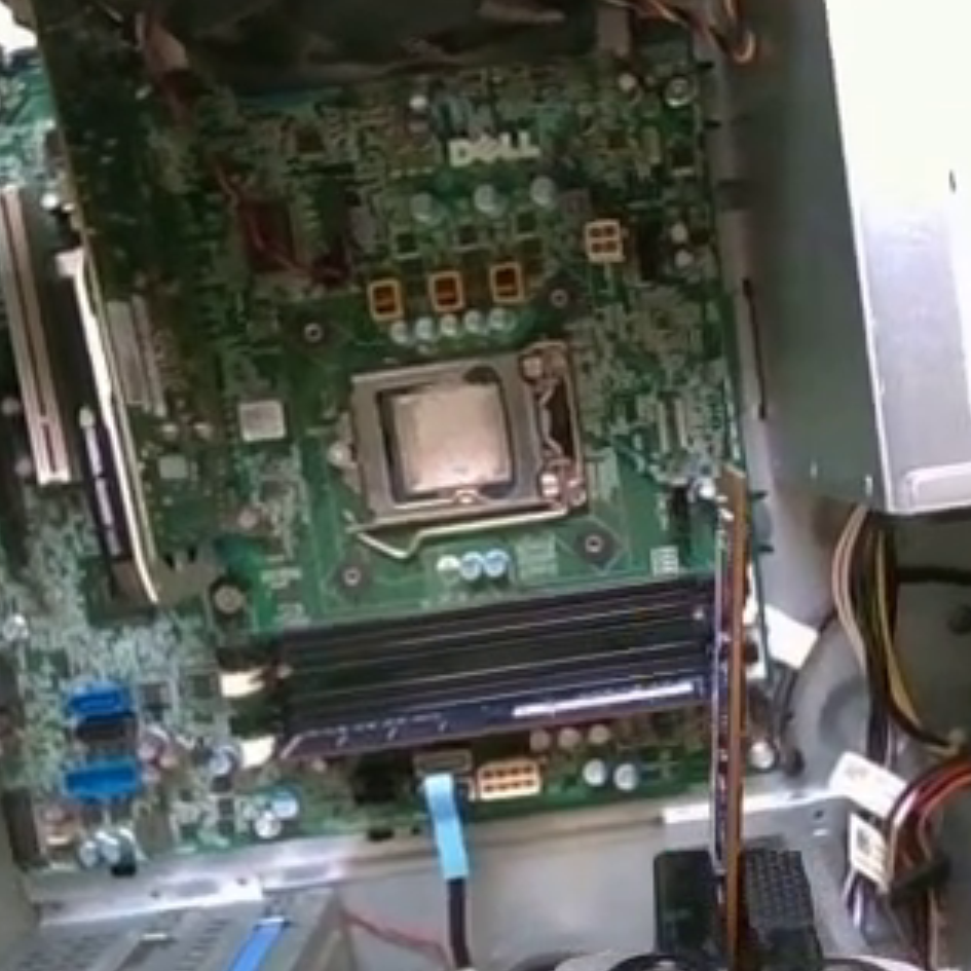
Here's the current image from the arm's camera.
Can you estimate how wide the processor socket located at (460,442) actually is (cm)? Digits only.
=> 4.8
